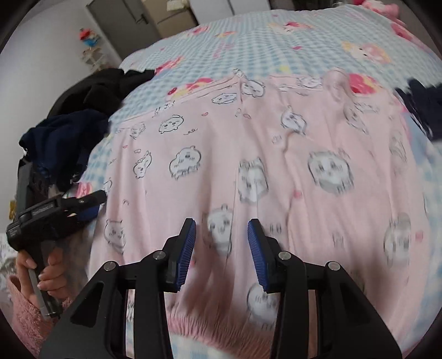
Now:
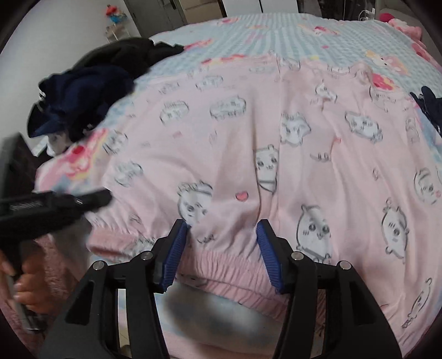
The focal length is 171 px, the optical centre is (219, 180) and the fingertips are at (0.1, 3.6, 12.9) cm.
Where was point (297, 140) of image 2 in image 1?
[255, 197]
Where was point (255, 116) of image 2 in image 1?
[211, 170]
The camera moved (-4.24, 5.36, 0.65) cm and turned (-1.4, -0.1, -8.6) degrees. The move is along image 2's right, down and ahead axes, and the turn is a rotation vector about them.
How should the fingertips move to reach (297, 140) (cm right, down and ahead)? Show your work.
In image 1: (255, 197)
Lens distortion: too large to triangulate
Depth ≈ 13.4 cm
Right of the camera ≈ 6.8 cm
Down from the camera ≈ -3.5 cm
From the fingertips = (right, down, depth) - fingertips = (6.8, -3.5, 13.4) - (0.1, 3.6, 12.9) = (6.7, -7.1, 0.5) cm
Would the fingertips close on that exact spot? no
